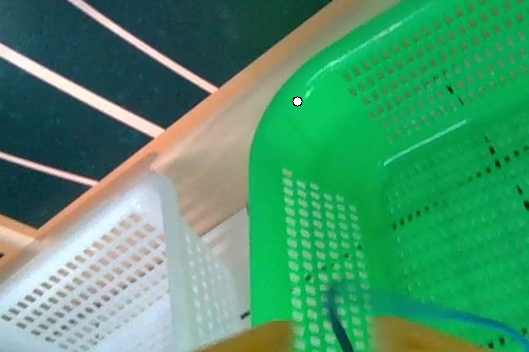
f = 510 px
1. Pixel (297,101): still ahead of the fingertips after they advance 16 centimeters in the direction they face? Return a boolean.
true
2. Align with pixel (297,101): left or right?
Left, no doubt.
